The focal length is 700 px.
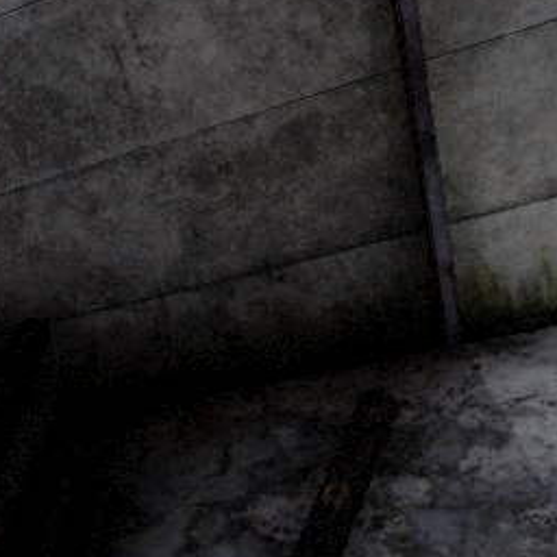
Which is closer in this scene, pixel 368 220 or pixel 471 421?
pixel 471 421

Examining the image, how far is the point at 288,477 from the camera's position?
18.0 feet

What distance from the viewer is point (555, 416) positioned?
18.3ft

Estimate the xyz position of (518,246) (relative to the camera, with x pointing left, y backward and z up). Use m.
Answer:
(-1.96, -6.51, 0.21)

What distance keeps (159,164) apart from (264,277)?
1388 mm

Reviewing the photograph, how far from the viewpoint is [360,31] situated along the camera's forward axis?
583cm

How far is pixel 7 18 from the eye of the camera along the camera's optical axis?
18.5 feet

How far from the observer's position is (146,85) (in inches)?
232

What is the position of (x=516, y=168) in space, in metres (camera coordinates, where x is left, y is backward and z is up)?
(-1.83, -6.27, 0.83)

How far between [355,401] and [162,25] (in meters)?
3.53

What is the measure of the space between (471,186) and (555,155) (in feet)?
2.10

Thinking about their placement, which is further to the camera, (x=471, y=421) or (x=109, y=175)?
(x=109, y=175)

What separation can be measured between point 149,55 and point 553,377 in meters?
4.15

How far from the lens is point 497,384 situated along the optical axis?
20.1 feet

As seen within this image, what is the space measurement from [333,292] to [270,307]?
583 mm

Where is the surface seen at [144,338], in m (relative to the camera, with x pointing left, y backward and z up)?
(1.34, -6.71, -0.60)

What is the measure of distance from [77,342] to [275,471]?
245 cm

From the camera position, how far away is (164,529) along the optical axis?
17.0 feet

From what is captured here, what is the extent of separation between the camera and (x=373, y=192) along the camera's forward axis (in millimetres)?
6285

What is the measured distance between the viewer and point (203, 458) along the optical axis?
598cm
